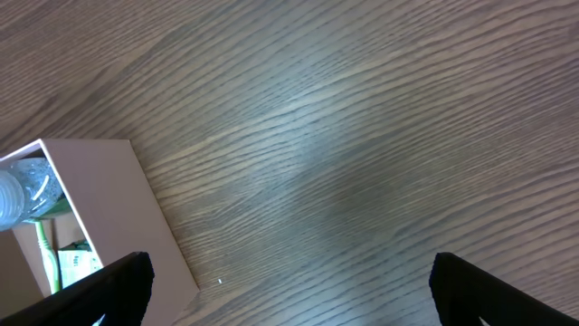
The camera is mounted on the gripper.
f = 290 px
Let me know the depth of point (214, 91). In mm, please. Answer in JSON. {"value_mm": 308}
whats closer to the camera point (54, 64) or point (501, 97)
Answer in JSON. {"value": "point (501, 97)"}
Estimate how far from the lens point (278, 200) is. In mm, please. Answer in JSON. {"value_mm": 307}
Estimate the distance that separates point (447, 54) and point (54, 64). In mm, please. Answer in JSON. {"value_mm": 418}
Point (560, 279): more than 600 mm from the lens or not? Answer in JSON. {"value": false}
Give me the depth of point (447, 54). In mm, please. Answer in JSON. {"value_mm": 279}
Can you measure point (501, 97) to point (278, 200) (mm)? Answer in JSON. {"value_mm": 238}
How far back from the lens is point (372, 13) (mm)? Answer in JSON. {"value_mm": 285}
